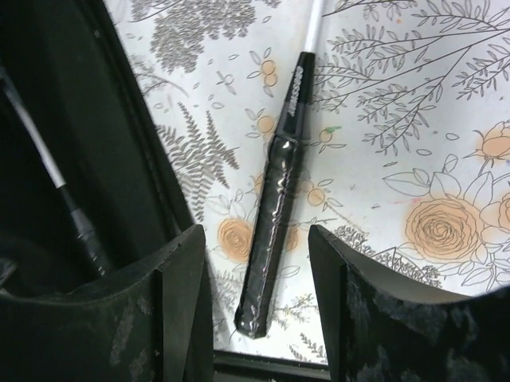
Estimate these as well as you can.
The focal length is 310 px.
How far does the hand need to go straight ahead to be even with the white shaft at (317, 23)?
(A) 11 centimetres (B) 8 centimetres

A

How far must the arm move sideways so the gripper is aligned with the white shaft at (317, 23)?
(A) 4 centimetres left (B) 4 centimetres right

B

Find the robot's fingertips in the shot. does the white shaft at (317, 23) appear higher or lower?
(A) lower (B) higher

B

